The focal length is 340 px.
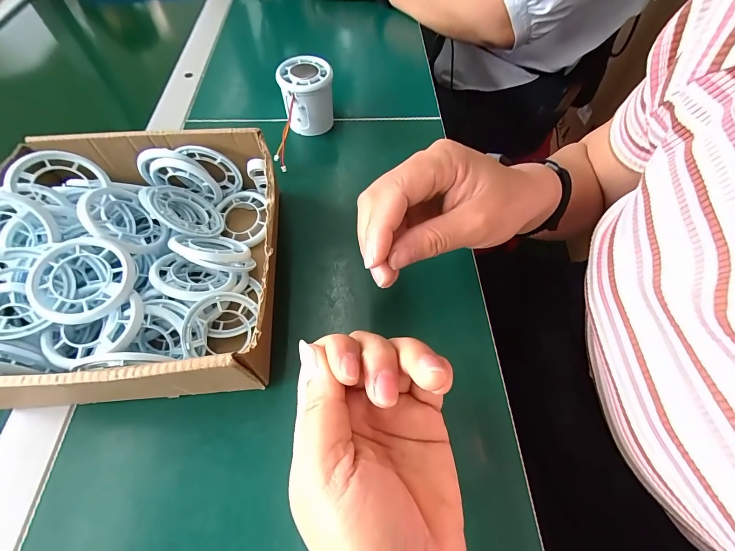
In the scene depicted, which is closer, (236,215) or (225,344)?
(225,344)

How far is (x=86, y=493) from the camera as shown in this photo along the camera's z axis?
0.758ft

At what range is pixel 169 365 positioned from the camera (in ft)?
0.58

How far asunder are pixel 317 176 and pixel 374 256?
8.43 inches

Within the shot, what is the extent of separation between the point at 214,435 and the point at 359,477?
0.443ft

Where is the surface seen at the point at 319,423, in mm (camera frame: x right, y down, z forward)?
(-21, 63, 147)

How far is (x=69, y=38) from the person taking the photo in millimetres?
661

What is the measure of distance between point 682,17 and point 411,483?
1.011ft

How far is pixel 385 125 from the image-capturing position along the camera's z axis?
1.319 ft

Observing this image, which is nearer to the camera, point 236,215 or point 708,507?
point 708,507

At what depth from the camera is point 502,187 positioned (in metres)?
0.21

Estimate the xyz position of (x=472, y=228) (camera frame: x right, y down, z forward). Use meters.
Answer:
(0.061, -0.028, 0.199)

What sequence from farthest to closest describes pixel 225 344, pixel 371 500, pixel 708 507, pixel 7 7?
pixel 7 7, pixel 225 344, pixel 708 507, pixel 371 500

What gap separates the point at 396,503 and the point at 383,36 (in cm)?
69.1

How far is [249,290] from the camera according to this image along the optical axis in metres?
0.28

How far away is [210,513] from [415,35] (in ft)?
2.36

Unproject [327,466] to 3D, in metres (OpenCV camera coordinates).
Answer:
(-0.016, 0.076, 0.136)

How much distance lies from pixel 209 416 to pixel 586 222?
0.38m

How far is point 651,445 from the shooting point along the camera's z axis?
0.654ft

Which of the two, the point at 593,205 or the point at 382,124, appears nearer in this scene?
the point at 593,205

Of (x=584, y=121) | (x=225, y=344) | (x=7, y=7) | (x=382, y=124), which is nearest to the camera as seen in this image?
(x=225, y=344)

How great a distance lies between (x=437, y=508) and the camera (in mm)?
154

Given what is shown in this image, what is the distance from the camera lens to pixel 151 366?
0.577 ft
